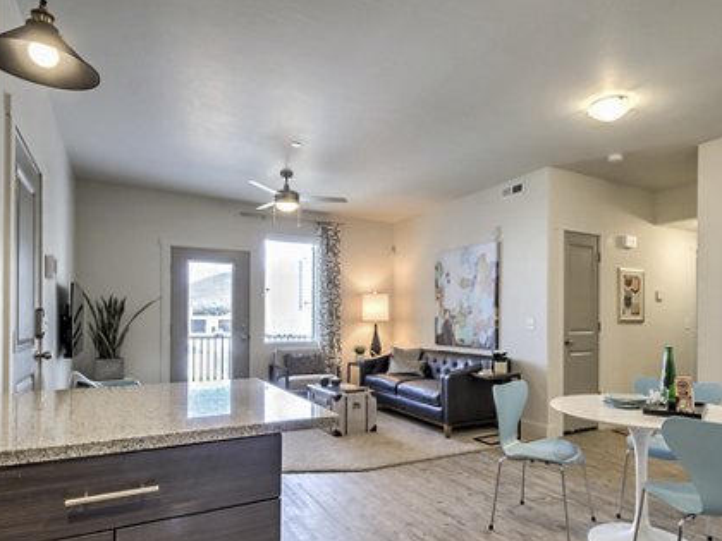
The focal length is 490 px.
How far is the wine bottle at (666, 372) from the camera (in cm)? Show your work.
Edges: (668, 345), (667, 404)
Real size: about 32.0 cm
Size in the image = sqrt((668 - 667)^2 + (404 - 345)^2) = 59 px
Depth = focal length * real size / size in the image = 490 * 32.0 / 59 = 265.8 cm
